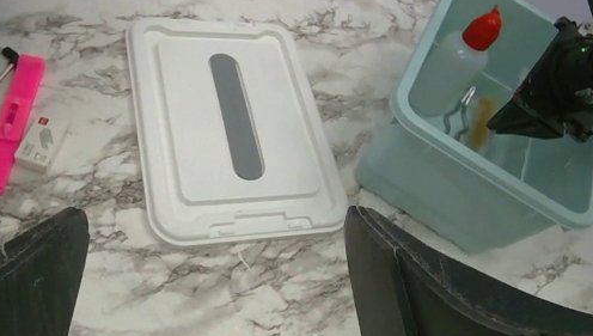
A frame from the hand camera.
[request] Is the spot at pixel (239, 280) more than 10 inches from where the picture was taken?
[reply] yes
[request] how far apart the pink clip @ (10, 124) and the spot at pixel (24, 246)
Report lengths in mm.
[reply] about 429 millimetres
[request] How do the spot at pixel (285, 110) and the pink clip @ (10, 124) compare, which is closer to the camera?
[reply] the pink clip @ (10, 124)
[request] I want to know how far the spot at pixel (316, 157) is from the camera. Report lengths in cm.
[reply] about 58.0 centimetres
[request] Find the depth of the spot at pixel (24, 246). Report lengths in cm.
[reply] about 10.4 centimetres
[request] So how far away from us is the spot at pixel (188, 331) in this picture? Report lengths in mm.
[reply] about 450 millimetres
